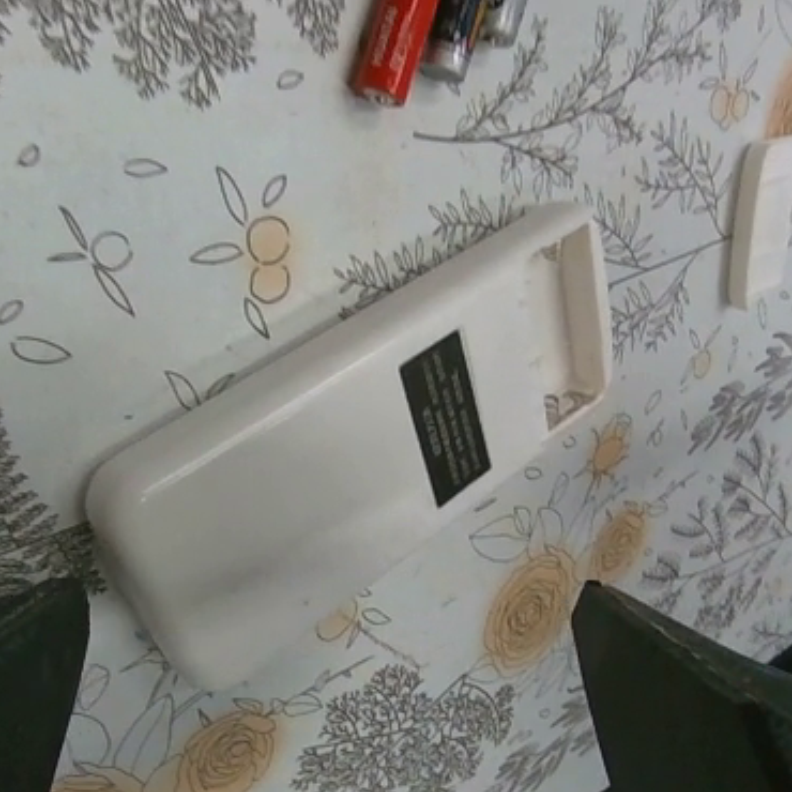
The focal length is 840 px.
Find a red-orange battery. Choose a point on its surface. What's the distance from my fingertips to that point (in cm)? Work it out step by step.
Where the fingertips would meet: pixel (330, 601), depth ≈ 14.9 cm
Red-orange battery: pixel (409, 22), depth ≈ 15.2 cm
Ahead = object depth - fingertip depth = 15.2 - 14.9 = 0.3 cm
Right of the fingertips ≈ 1.4 cm
Down from the fingertips ≈ -10.5 cm
Total distance = √(ahead² + right² + down²) = √(0.3² + 1.4² + (-10.5)²) = 10.6 cm
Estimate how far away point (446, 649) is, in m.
0.237
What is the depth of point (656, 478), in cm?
27.5
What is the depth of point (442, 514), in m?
0.189
